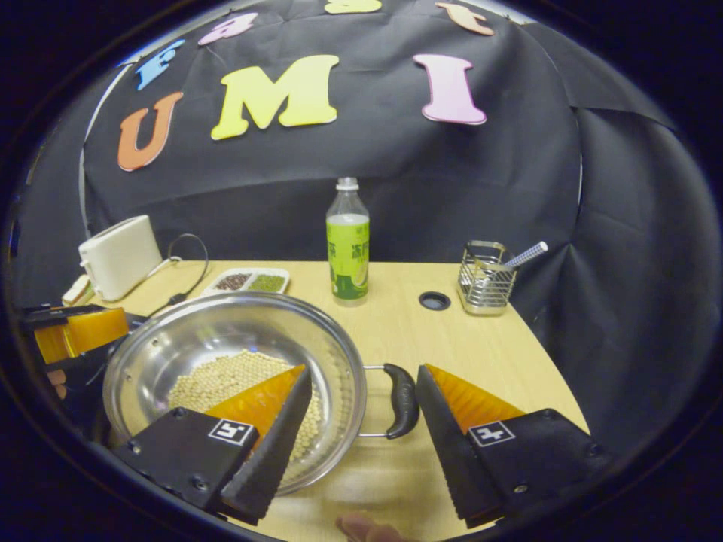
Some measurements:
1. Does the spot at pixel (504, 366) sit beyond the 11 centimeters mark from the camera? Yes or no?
yes
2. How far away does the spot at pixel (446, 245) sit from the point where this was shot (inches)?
24.9 inches
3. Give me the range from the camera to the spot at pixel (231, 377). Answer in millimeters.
214 millimeters
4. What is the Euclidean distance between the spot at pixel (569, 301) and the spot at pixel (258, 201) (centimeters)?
99.2 centimeters
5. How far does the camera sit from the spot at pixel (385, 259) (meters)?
0.659 meters
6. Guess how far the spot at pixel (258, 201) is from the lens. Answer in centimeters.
57.4 centimeters
